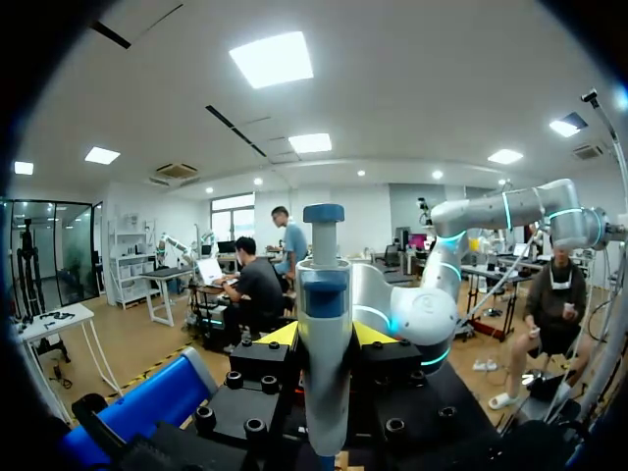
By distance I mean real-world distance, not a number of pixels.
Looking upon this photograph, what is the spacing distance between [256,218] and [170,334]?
4021mm

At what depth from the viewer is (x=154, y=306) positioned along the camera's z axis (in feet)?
9.473

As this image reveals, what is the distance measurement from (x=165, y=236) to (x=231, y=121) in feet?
5.386

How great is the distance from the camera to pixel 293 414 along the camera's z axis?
1.227 feet

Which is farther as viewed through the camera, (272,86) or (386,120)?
(386,120)

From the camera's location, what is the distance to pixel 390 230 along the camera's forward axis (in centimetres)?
528.1

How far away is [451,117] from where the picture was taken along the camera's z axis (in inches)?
75.80

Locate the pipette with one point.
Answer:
[324, 295]

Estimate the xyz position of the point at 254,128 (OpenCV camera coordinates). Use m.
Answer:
(-0.917, -1.550, 2.322)

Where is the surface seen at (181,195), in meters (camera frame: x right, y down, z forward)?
(-3.932, -1.371, 4.623)

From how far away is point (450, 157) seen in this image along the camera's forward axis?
325.9 cm

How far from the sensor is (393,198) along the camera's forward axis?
5254 millimetres

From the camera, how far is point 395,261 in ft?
16.143

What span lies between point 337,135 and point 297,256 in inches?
73.25

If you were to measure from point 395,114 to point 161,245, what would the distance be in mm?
3378

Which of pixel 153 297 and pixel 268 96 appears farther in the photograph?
pixel 153 297

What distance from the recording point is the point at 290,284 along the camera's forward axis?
2.547 m

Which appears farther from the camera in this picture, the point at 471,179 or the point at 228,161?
the point at 471,179
